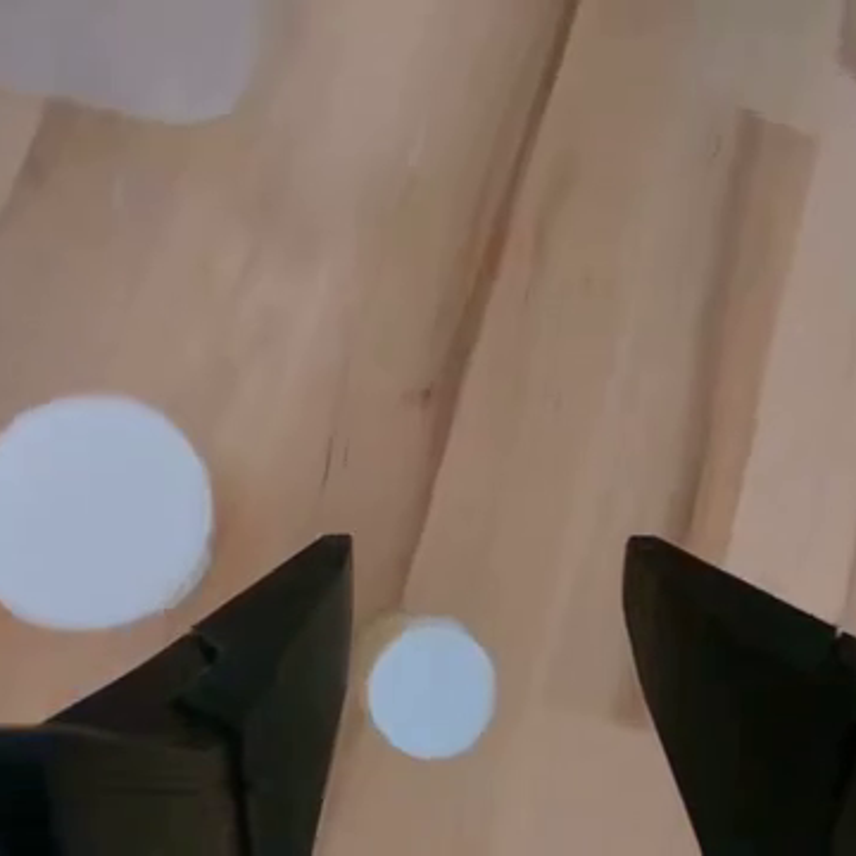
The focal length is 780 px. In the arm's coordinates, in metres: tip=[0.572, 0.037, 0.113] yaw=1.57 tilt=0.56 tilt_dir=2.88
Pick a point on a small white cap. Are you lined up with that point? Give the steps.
Small white cap: at (431, 690)
Going straight down, the gripper lands at: (400, 571)
Offset right in the picture ≈ -0.001 m
Offset up in the picture ≈ -0.024 m
Picture right, in the arm's axes = (cos(yaw), sin(yaw)) = (cos(1.57), sin(1.57)) = (0.001, 1.000)
Picture up, in the arm's axes = (-sin(yaw), cos(yaw)) = (-1.000, 0.001)
Move = offset right × picture right + offset up × picture up = -0.001 × (0.001, 1.000) + (-0.024) × (-1.000, 0.001) = (0.024, -0.001) m
New position = tip + move = (0.572, 0.037) + (0.024, -0.001) = (0.596, 0.036) m
Length of the move = √(0.024² + (-0.001)²) = 0.024 m
Lined up (within 0.02 m)? 0.024 ≥ 0.02, so no
